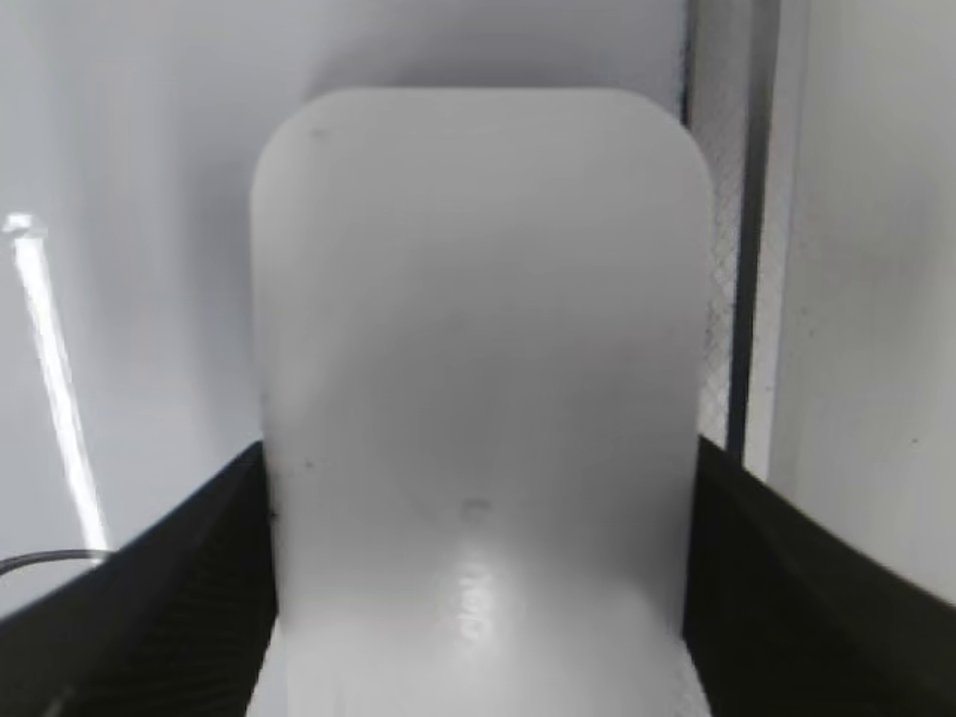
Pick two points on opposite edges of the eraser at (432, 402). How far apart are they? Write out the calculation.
True span ≈ 5.7 cm
Edges: (263, 402), (696, 402)
Span in pixels = 696 - 263 = 433 px
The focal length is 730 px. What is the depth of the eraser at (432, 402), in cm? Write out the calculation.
Depth = focal length · true span / span in pixels = 730 · 5.7 / 433 = 9.6 cm
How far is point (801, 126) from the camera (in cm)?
11.5
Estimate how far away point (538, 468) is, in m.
0.098
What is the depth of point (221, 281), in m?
0.120
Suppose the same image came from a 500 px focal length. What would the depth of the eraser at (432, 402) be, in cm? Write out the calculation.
Depth = focal length · true span / span in pixels = 500 · 5.7 / 433 = 6.6 cm
